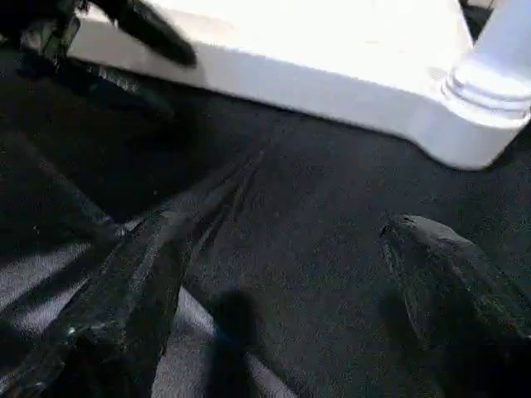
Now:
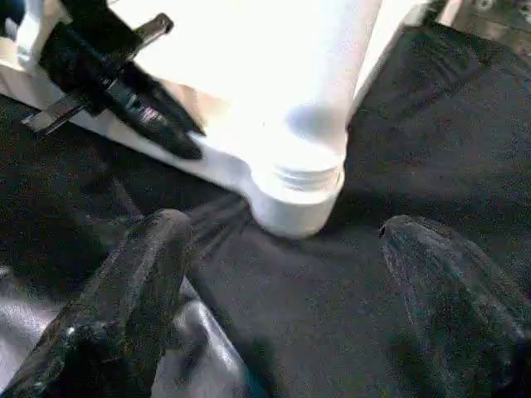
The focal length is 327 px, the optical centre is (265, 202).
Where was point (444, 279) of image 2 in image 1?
on the gripper
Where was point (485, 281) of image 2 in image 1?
on the gripper
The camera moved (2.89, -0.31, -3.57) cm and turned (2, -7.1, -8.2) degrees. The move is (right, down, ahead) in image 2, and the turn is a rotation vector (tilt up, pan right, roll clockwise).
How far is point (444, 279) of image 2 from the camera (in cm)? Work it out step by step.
In image 1: it moves with the camera, so can't triangulate
Depth by eye ≈ 7.0 cm
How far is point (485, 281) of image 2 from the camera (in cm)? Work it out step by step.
In image 1: it moves with the camera, so can't triangulate
Depth by eye ≈ 6.6 cm
